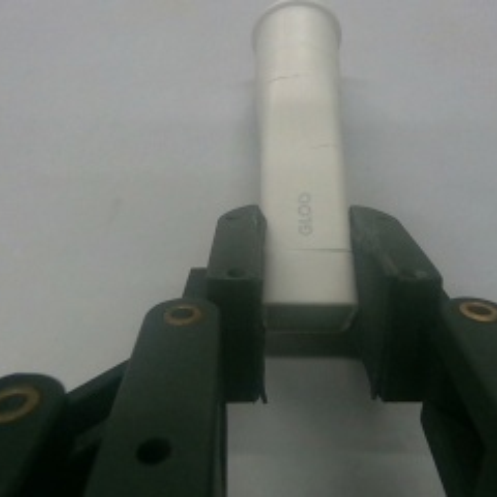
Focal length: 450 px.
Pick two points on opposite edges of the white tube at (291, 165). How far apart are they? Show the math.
Real span ≈ 1.7 cm
Endpoints: (260, 167), (343, 164)
Span in pixels = sqrt((343 - 260)^2 + (167 - 164)^2) = 83 px
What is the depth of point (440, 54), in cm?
14.8
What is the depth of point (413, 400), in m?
0.081
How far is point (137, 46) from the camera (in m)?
0.159
